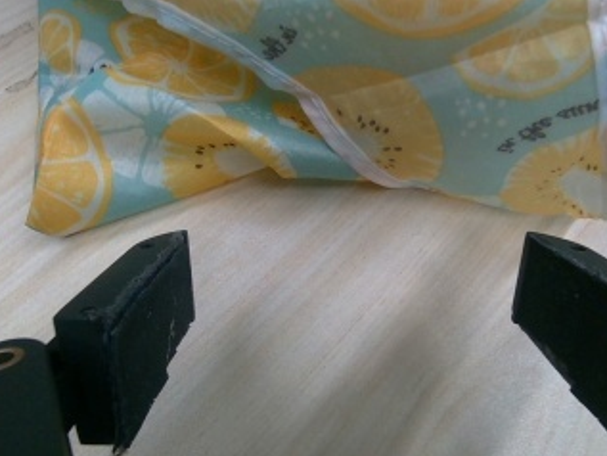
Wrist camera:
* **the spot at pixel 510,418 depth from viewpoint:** 11 cm
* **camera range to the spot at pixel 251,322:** 12 cm
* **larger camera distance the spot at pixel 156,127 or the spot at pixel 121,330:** the spot at pixel 156,127
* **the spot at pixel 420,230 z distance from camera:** 13 cm
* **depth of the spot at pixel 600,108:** 9 cm
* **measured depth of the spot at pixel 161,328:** 8 cm
